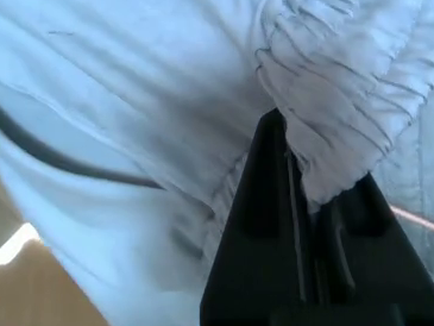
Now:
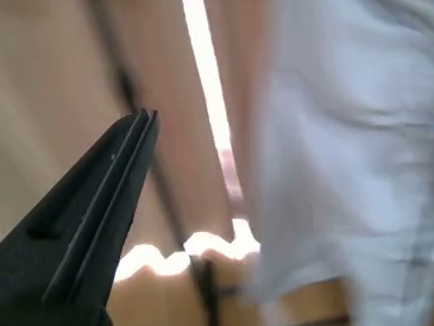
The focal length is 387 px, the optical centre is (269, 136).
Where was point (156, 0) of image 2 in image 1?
out of view
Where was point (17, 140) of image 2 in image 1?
out of view
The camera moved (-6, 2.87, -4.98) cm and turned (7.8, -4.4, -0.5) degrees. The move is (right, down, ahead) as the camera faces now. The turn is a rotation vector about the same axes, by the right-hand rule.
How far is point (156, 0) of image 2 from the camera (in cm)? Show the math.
Match in image 1: out of view, so can't triangulate
Depth ≈ 68.6 cm
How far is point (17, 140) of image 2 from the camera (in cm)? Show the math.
Match in image 1: out of view, so can't triangulate
Depth ≈ 82.0 cm
